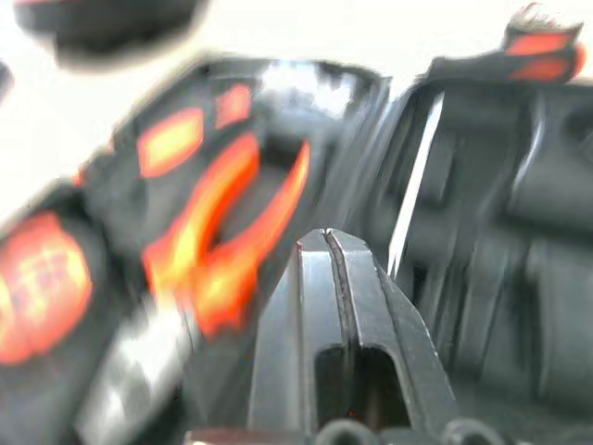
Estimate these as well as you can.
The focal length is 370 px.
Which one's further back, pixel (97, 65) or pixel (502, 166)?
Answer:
Pixel (97, 65)
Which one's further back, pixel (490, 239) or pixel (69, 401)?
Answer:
Pixel (490, 239)
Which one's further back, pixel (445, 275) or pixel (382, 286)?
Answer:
Pixel (445, 275)
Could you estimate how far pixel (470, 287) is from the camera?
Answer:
Roughly 13.4 centimeters
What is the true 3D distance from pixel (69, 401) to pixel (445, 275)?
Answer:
Roughly 14.1 centimeters
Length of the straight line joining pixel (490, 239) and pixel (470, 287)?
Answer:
Roughly 2.7 centimeters
